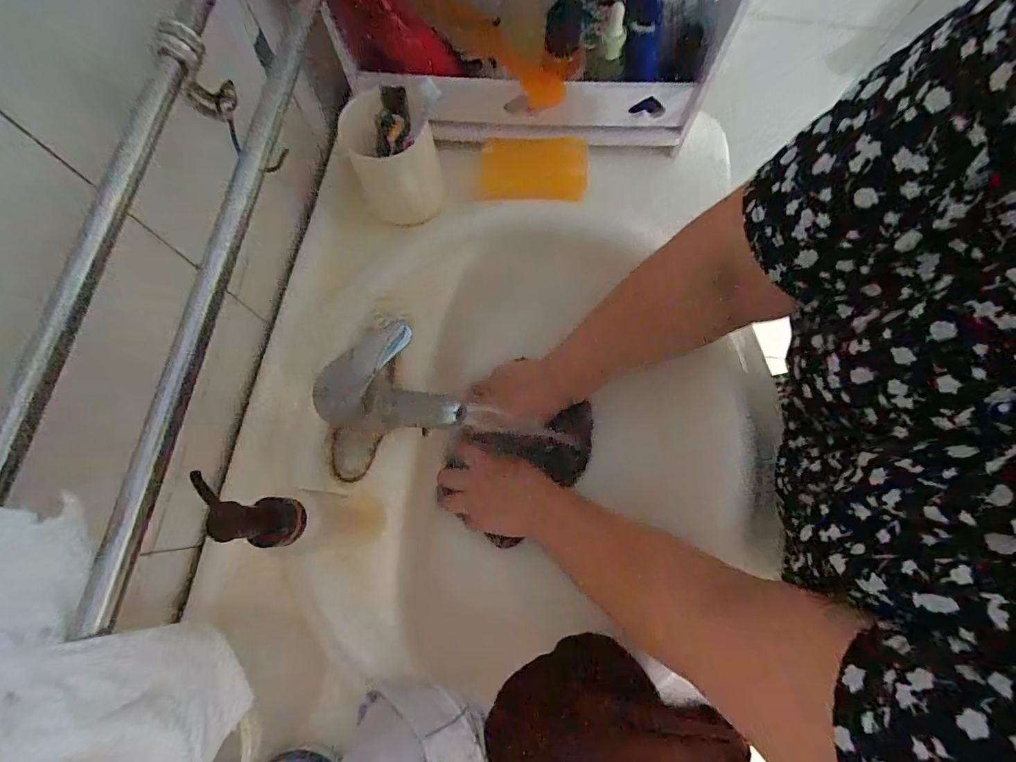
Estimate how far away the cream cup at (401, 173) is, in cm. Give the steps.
Opposite edges: (410, 84), (410, 226)
True size: about 13.7 cm
Size in pixels = 226 - 84 = 142 px
Focal length: about 450 px
Depth = focal length * true size / size in pixels = 450 * 13.7 / 142 = 43.4 cm
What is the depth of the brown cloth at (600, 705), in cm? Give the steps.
Opposite edges: (484, 744), (749, 745)
True size: about 19.1 cm
Size in pixels = sqrt((749 - 484)^2 + (745 - 744)^2) = 265 px
Depth = focal length * true size / size in pixels = 450 * 19.1 / 265 = 32.4 cm
